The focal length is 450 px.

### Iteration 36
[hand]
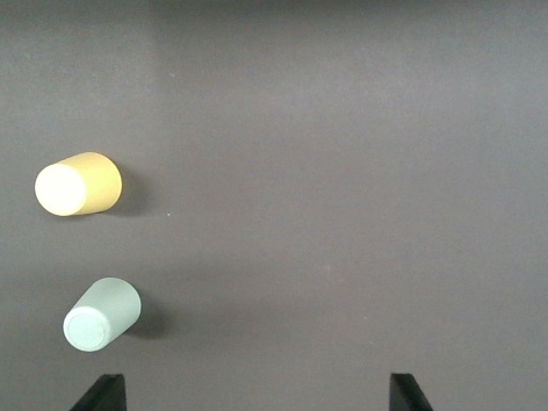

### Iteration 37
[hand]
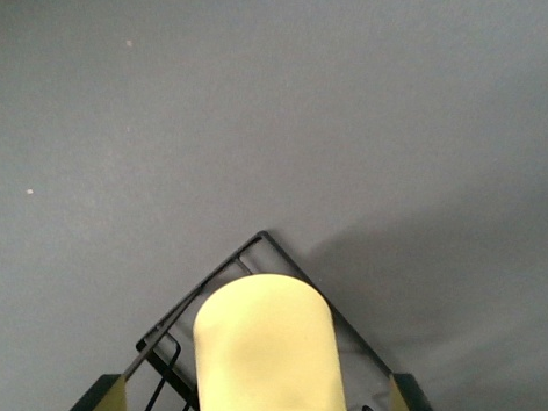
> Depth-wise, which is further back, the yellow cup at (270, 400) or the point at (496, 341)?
the point at (496, 341)
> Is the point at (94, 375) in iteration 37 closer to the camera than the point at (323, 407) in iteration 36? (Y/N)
Y
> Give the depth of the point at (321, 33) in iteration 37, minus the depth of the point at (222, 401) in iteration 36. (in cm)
-33.1 cm
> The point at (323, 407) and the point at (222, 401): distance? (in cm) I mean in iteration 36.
14.3 cm
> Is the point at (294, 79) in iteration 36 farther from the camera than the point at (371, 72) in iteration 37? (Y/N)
Y
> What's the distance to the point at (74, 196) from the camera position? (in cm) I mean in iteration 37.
32.4 cm
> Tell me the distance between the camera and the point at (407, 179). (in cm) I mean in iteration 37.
29.4 cm
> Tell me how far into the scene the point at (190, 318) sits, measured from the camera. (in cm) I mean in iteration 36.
60.0 cm
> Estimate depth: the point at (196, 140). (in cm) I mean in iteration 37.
30.7 cm
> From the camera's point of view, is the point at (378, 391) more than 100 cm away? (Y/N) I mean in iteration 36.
N
